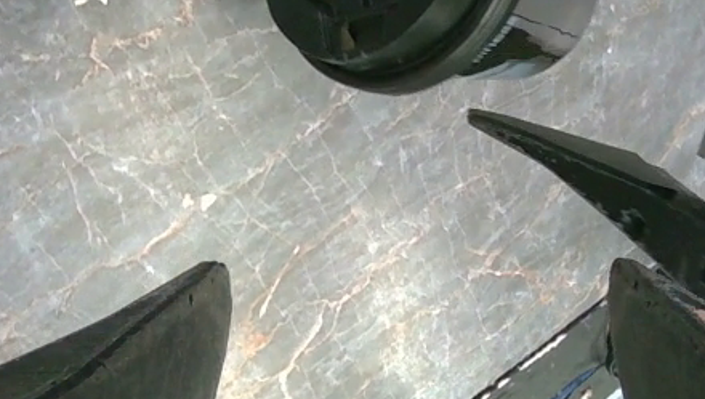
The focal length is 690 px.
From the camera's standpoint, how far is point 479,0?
178mm

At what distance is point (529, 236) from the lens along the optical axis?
391 mm

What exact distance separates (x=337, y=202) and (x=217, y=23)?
9.4 cm

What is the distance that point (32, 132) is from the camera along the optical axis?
0.210 meters

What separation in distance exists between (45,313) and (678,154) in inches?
16.00

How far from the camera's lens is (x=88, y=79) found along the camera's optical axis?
213 millimetres

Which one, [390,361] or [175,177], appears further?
[390,361]

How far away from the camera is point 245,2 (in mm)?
231

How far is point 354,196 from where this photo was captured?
11.68 inches

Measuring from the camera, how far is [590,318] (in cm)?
48.0

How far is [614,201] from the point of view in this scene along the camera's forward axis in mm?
210

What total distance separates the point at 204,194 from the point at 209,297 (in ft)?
0.392

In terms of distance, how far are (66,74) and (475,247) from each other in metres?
0.223

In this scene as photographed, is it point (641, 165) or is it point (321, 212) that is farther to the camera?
point (321, 212)

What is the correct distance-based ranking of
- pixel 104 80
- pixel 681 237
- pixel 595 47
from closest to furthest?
1. pixel 681 237
2. pixel 104 80
3. pixel 595 47

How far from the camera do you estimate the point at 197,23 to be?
22.5 cm

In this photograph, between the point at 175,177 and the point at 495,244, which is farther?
the point at 495,244

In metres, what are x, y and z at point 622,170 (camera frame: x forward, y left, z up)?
(0.210, -0.085, 0.009)

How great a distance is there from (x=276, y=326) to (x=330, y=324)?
31mm

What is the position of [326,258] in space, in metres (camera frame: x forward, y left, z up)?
(0.301, 0.010, -0.025)

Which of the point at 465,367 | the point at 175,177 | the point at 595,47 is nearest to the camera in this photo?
the point at 175,177

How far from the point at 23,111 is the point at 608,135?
1.024 feet

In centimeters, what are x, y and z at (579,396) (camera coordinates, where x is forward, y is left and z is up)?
(51.3, -17.3, -15.0)
